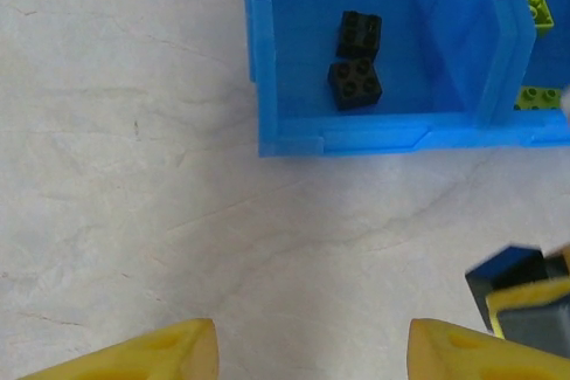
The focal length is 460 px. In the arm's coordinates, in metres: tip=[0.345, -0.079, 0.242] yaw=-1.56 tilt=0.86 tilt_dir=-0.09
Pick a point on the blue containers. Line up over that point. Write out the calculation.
Blue containers: pixel (340, 137)
Going straight down, the gripper lands at: (271, 356)
Gap right in the image ≈ 0.039 m
Gap up in the image ≈ 0.132 m
Image right, in the arm's axes = (cos(yaw), sin(yaw)) = (cos(-1.56), sin(-1.56)) = (0.011, -1.000)
Image up, in the arm's axes = (-sin(yaw), cos(yaw)) = (1.000, 0.011)
Move = gap right · image right + gap up · image up = 0.039 · (0.011, -1.000) + 0.132 · (1.000, 0.011) = (0.132, -0.038) m
Target = tip + move = (0.345, -0.079) + (0.132, -0.038) = (0.477, -0.117) m
Distance to move = √(0.132² + (-0.038)²) = 0.137 m
Lined up before the move (within 0.02 m)? 0.137 ≥ 0.02, so no
